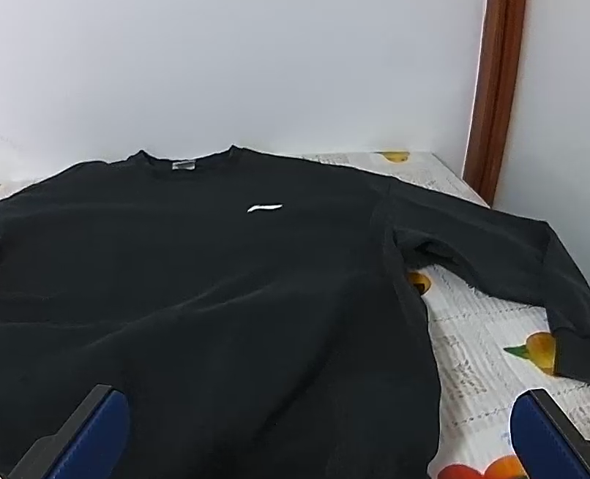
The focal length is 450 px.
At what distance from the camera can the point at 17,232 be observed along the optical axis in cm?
55.0

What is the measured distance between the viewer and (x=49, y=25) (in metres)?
0.619

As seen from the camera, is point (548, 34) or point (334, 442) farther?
point (548, 34)

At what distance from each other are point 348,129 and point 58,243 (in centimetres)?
50.3

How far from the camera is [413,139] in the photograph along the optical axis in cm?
78.4

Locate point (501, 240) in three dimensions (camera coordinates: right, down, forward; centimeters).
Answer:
(25.4, 0.0, 51.6)

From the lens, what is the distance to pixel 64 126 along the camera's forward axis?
712 millimetres

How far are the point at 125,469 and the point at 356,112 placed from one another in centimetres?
65.2

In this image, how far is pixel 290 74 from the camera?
71.2 centimetres

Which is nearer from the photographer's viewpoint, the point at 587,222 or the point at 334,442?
the point at 334,442

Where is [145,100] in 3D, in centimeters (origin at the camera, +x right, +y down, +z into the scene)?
(-25.3, -23.5, 70.9)

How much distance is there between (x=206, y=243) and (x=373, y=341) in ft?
0.827

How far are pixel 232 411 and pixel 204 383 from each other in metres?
0.036

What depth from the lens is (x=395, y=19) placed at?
2.220 ft

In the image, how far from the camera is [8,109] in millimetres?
677

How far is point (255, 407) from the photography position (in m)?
0.326

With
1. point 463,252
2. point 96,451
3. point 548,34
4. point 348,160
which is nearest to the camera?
point 96,451

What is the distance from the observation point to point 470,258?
1.595ft

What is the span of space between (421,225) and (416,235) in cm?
4.3

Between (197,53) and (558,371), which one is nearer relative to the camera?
(558,371)

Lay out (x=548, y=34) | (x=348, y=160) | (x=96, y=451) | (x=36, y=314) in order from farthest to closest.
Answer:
(x=348, y=160) > (x=548, y=34) > (x=36, y=314) > (x=96, y=451)

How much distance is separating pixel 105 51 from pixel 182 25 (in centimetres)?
13.7

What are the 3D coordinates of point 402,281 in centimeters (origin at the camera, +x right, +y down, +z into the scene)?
(10.4, 4.0, 43.1)
